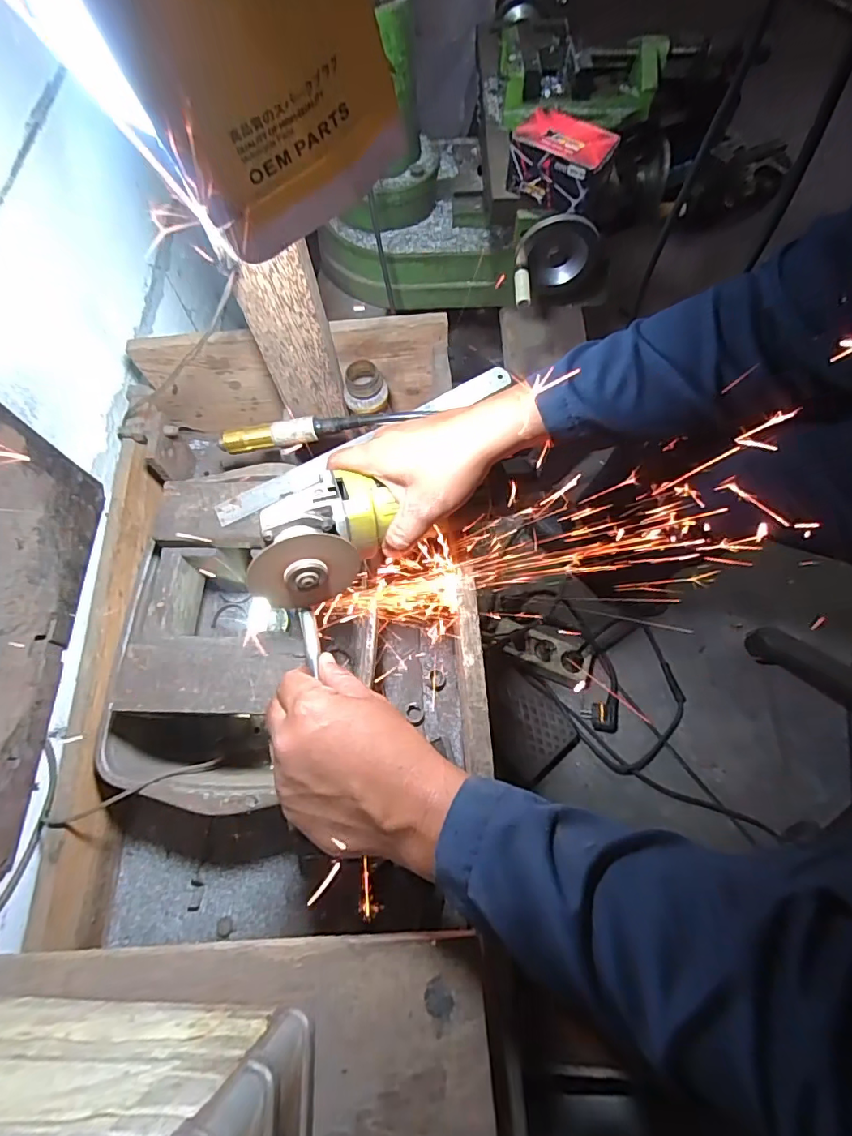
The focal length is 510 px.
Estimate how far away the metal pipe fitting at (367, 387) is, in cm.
57.6
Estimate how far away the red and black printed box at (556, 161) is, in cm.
57.7
